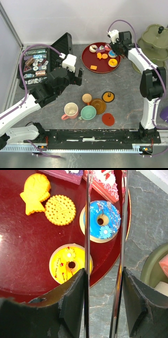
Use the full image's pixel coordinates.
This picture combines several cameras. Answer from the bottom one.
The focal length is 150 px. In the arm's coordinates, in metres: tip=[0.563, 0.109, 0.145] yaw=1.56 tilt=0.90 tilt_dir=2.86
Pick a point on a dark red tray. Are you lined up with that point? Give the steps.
Dark red tray: pixel (10, 275)
Spot straight below the gripper: (85, 263)
Error right in the image ≈ -0.113 m
Error up in the image ≈ -0.017 m
Image right, in the arm's axes = (cos(yaw), sin(yaw)) = (cos(1.56), sin(1.56)) = (0.011, 1.000)
Image up, in the arm's axes = (-sin(yaw), cos(yaw)) = (-1.000, 0.011)
Move = error right * image right + error up * image up = -0.113 * (0.011, 1.000) + (-0.017) * (-1.000, 0.011) = (0.016, -0.113) m
Target = tip + move = (0.563, 0.109) + (0.016, -0.113) = (0.579, -0.004) m
Length of the move = sqrt(0.016^2 + (-0.113)^2) = 0.114 m
Lined up (within 0.02 m)? 0.114 >= 0.02, so no
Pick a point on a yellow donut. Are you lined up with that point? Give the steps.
Yellow donut: pixel (63, 264)
Spot straight below the gripper: (85, 263)
Error right in the image ≈ -0.034 m
Error up in the image ≈ 0.000 m
Image right, in the arm's axes = (cos(yaw), sin(yaw)) = (cos(1.56), sin(1.56)) = (0.011, 1.000)
Image up, in the arm's axes = (-sin(yaw), cos(yaw)) = (-1.000, 0.011)
Move = error right * image right + error up * image up = -0.034 * (0.011, 1.000) + 0.000 * (-1.000, 0.011) = (0.000, -0.034) m
Target = tip + move = (0.563, 0.109) + (0.000, -0.034) = (0.563, 0.075) m
Length of the move = sqrt(0.000^2 + (-0.034)^2) = 0.034 m
Lined up (within 0.02 m)? 0.034 >= 0.02, so no
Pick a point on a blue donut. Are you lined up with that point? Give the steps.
Blue donut: pixel (108, 222)
Spot straight below the gripper: (85, 263)
Error right in the image ≈ 0.036 m
Error up in the image ≈ 0.064 m
Image right, in the arm's axes = (cos(yaw), sin(yaw)) = (cos(1.56), sin(1.56)) = (0.011, 1.000)
Image up, in the arm's axes = (-sin(yaw), cos(yaw)) = (-1.000, 0.011)
Move = error right * image right + error up * image up = 0.036 * (0.011, 1.000) + 0.064 * (-1.000, 0.011) = (-0.064, 0.037) m
Target = tip + move = (0.563, 0.109) + (-0.064, 0.037) = (0.499, 0.146) m
Length of the move = sqrt((-0.064)^2 + 0.037^2) = 0.074 m
Lined up (within 0.02 m)? 0.074 >= 0.02, so no
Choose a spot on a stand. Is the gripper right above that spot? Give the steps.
Stand: pixel (148, 262)
Spot straight below the gripper: (85, 263)
Error right in the image ≈ 0.130 m
Error up in the image ≈ -0.005 m
Image right, in the arm's axes = (cos(yaw), sin(yaw)) = (cos(1.56), sin(1.56)) = (0.011, 1.000)
Image up, in the arm's axes = (-sin(yaw), cos(yaw)) = (-1.000, 0.011)
Move = error right * image right + error up * image up = 0.130 * (0.011, 1.000) + (-0.005) * (-1.000, 0.011) = (0.006, 0.130) m
Target = tip + move = (0.563, 0.109) + (0.006, 0.130) = (0.569, 0.239) m
Length of the move = sqrt(0.006^2 + 0.130^2) = 0.130 m
Lined up (within 0.02 m)? 0.130 >= 0.02, so no
